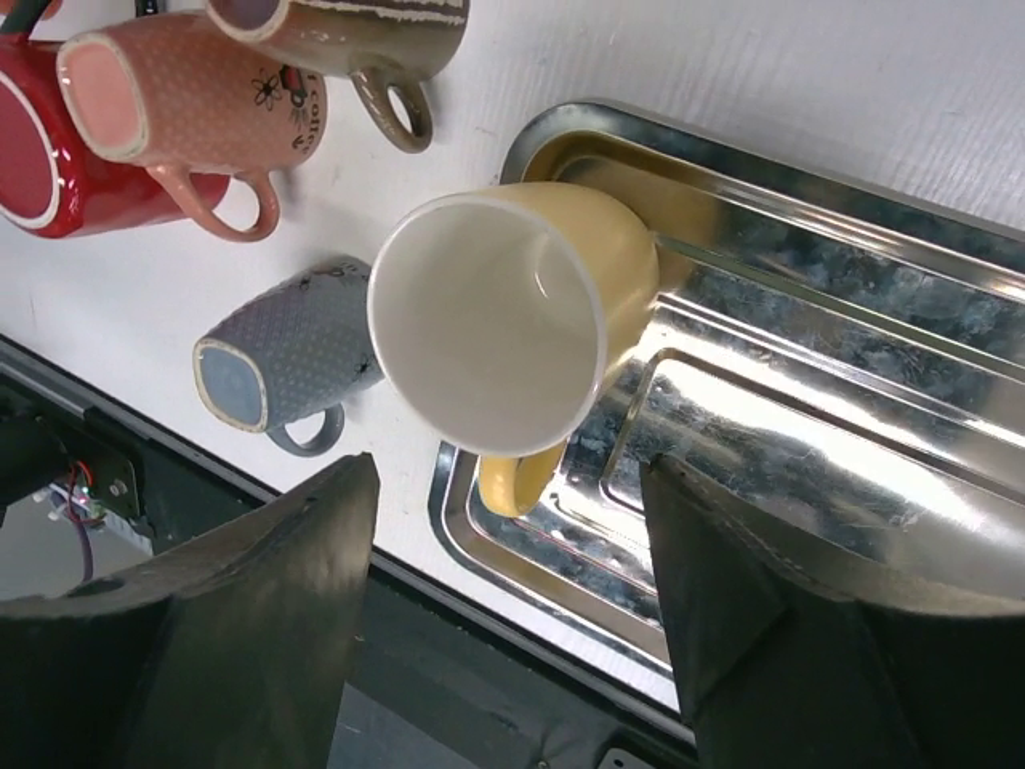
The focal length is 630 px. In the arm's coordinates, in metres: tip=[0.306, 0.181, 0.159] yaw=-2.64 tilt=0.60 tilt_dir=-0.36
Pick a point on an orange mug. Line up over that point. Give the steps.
Orange mug: at (168, 96)
Going straight down, the gripper lands at: (566, 399)
Offset right in the image ~ -0.167 m
Offset up in the image ~ 0.082 m
Image right, in the arm's axes = (cos(yaw), sin(yaw)) = (cos(-2.64), sin(-2.64)) = (-0.877, -0.481)
Image up, in the arm's axes = (-sin(yaw), cos(yaw)) = (0.481, -0.877)
Move = offset right * image right + offset up * image up = -0.167 * (-0.877, -0.481) + 0.082 * (0.481, -0.877) = (0.186, 0.008) m
Target = tip + move = (0.306, 0.181) + (0.186, 0.008) = (0.492, 0.189) m
Distance to move = sqrt(0.186**2 + 0.008**2) = 0.186 m
Lined up to begin with (within 0.02 m)? 0.186 >= 0.02, so no
